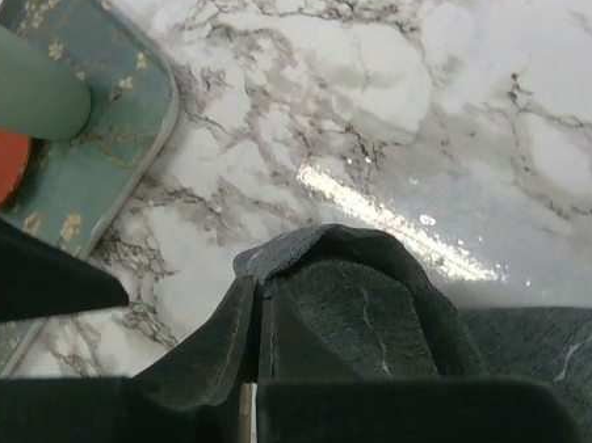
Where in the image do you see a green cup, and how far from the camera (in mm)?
0,80, 353 mm
